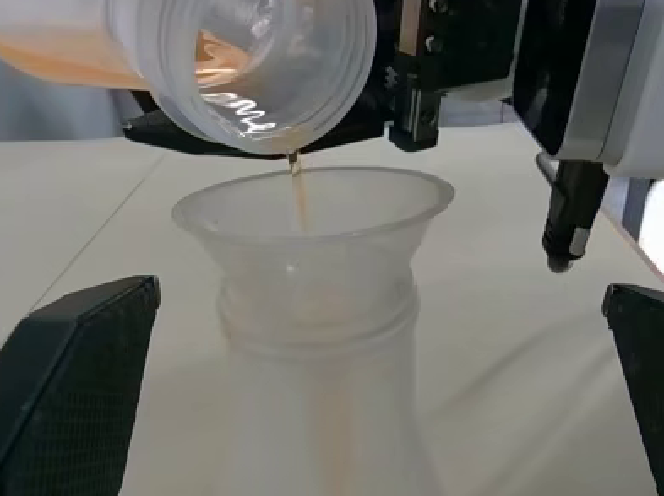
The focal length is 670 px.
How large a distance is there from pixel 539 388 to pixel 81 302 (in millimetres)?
257

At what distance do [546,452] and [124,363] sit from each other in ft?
0.716

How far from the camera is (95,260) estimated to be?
45.5cm

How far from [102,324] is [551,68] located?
10.5 cm

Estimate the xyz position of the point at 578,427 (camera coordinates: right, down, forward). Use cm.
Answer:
(10.3, 7.5, 27.3)

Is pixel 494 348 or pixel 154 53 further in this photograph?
pixel 494 348

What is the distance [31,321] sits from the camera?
7.5 cm

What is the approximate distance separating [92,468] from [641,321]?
0.243 feet

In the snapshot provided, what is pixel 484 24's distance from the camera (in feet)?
0.462

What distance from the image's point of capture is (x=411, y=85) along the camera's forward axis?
0.145 metres

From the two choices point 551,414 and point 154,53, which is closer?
point 154,53

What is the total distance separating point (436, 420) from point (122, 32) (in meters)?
0.205

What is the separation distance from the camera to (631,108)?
12.5 cm

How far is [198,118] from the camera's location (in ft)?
0.447

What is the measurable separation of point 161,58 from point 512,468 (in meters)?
0.203

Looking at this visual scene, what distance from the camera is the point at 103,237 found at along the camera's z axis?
0.492m

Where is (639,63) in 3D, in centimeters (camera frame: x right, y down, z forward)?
(5.7, -3.4, 12.2)

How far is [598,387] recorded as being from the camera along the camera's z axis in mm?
297

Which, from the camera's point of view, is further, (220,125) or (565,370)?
(565,370)

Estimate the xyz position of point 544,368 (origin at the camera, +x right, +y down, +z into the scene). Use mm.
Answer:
(101, 57, 312)

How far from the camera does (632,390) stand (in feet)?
0.311
